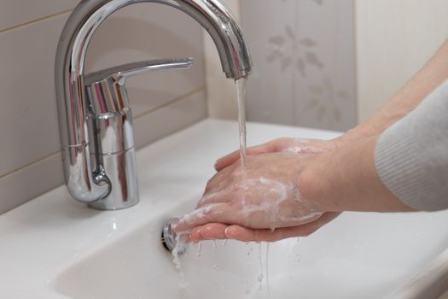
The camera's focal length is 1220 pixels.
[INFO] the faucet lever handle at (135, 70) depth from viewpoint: 4 ft
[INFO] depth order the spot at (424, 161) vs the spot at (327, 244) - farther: the spot at (327, 244)
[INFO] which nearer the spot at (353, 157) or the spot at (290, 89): the spot at (353, 157)
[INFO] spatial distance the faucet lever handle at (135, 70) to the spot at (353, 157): 1 ft
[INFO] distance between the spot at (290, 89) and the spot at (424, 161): 2 ft
